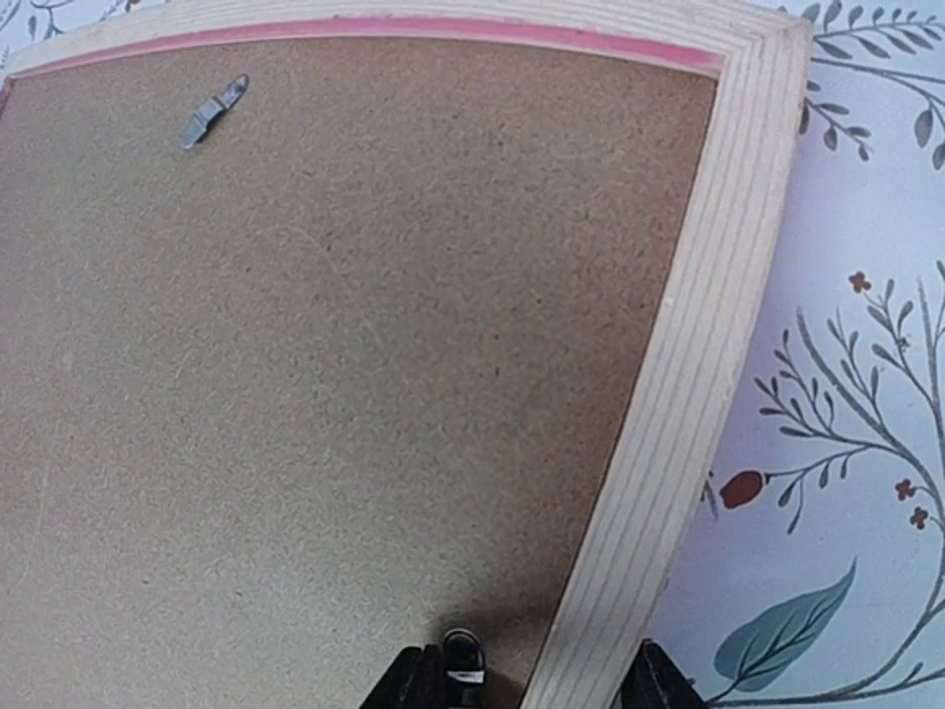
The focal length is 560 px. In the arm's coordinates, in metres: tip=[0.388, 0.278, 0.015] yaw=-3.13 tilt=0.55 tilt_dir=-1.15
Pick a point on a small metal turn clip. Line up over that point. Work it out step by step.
Small metal turn clip: pixel (218, 104)
Where the gripper would land: (530, 670)
Gap right in the picture ≈ -0.085 m
Gap up in the picture ≈ 0.134 m
Picture right, in the arm's axes = (cos(yaw), sin(yaw)) = (cos(-3.13), sin(-3.13)) = (-1.000, -0.012)
Picture up, in the arm's axes = (-sin(yaw), cos(yaw)) = (0.012, -1.000)
Move = gap right × picture right + gap up × picture up = -0.085 × (-1.000, -0.012) + 0.134 × (0.012, -1.000) = (0.087, -0.133) m
Target = tip + move = (0.388, 0.278) + (0.087, -0.133) = (0.475, 0.145) m
Length of the move = √(0.087² + (-0.133)²) = 0.159 m
Lined up before the move (within 0.02 m)? 0.159 ≥ 0.02, so no
